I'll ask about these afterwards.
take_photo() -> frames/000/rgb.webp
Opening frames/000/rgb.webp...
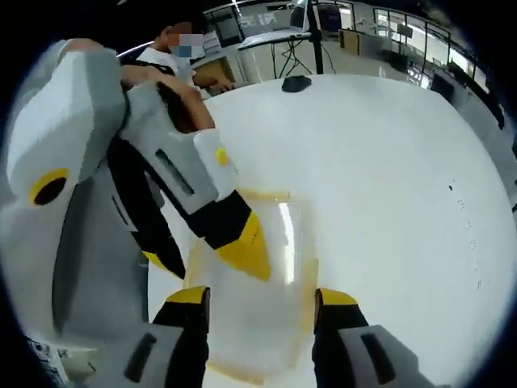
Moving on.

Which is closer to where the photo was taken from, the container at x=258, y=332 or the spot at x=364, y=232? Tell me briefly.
Should be the container at x=258, y=332.

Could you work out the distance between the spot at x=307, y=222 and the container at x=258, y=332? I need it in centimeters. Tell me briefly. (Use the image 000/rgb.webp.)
Just about 15.4 cm.

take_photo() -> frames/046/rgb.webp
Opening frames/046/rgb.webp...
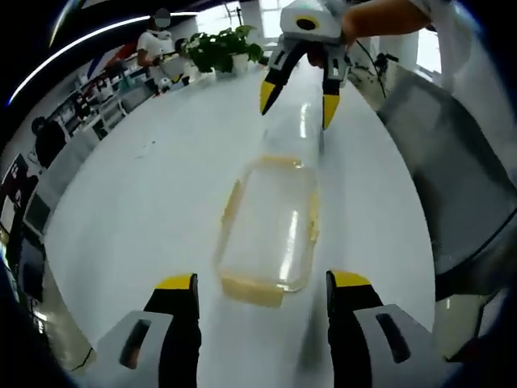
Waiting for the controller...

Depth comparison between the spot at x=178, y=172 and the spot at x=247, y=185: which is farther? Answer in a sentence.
I'd go with the spot at x=178, y=172.

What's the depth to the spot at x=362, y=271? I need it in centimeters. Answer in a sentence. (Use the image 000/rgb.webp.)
It's 17.1 cm away.

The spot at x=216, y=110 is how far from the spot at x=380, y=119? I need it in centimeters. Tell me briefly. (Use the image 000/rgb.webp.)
About 43.0 cm apart.

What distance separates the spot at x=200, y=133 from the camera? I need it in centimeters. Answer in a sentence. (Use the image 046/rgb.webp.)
I'd estimate 36.5 cm.

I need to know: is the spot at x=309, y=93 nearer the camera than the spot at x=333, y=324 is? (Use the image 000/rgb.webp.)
No

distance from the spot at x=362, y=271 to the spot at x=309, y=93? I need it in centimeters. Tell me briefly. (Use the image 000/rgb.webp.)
Roughly 43.2 cm.

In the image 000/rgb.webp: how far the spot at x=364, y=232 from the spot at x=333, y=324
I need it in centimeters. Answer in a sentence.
That's roughly 16.8 cm.

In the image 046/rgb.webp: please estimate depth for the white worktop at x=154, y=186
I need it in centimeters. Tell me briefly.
Somewhere near 28.0 cm.

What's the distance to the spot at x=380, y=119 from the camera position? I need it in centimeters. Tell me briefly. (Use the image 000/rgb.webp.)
Maybe 27.7 cm.

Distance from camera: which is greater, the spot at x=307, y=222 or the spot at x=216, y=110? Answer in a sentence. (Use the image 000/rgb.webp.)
The spot at x=216, y=110, it's more distant.

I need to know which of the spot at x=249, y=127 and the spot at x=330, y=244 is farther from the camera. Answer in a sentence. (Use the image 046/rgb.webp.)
The spot at x=249, y=127 is deeper.

